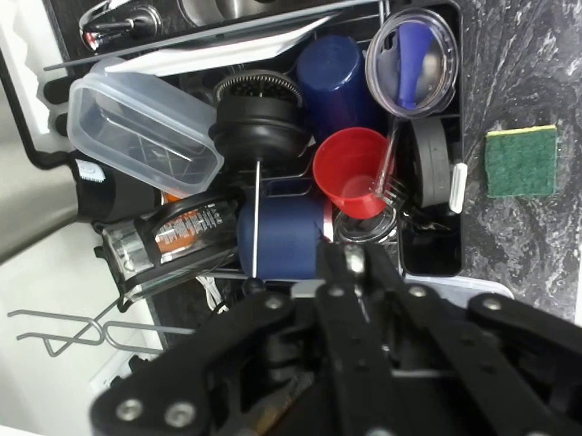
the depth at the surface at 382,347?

It's 9.6 cm away.

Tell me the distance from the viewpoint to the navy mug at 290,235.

Estimated at 47.2 cm.

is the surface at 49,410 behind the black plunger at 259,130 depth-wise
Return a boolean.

True

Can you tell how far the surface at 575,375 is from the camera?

Its depth is about 10.4 cm.

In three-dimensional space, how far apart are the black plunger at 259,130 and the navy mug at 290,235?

My estimate is 11.8 cm.

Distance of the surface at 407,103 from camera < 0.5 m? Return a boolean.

True

